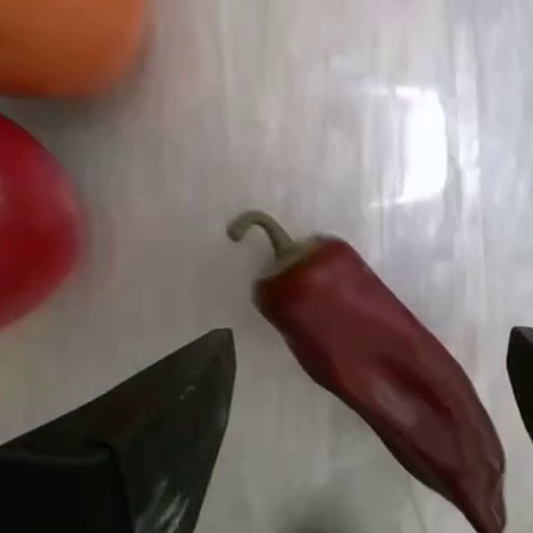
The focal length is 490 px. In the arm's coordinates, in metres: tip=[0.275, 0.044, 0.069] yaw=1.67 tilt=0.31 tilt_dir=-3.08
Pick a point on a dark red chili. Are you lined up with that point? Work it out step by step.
Dark red chili: pixel (373, 363)
Going straight down, the gripper lands at: (359, 321)
Error right in the picture: about 0.005 m
Error up in the picture: about -0.014 m
Picture right, in the arm's axes = (cos(yaw), sin(yaw)) = (cos(1.67), sin(1.67)) = (-0.099, 0.995)
Picture up, in the arm's axes = (-sin(yaw), cos(yaw)) = (-0.995, -0.099)
Move = error right * picture right + error up * picture up = 0.005 * (-0.099, 0.995) + (-0.014) * (-0.995, -0.099) = (0.013, 0.006) m
Goal = tip + move = (0.275, 0.044) + (0.013, 0.006) = (0.288, 0.050) m
Length of the move = sqrt(0.013^2 + 0.006^2) = 0.014 m
Lined up (within 0.02 m)? 0.014 < 0.02, so yes
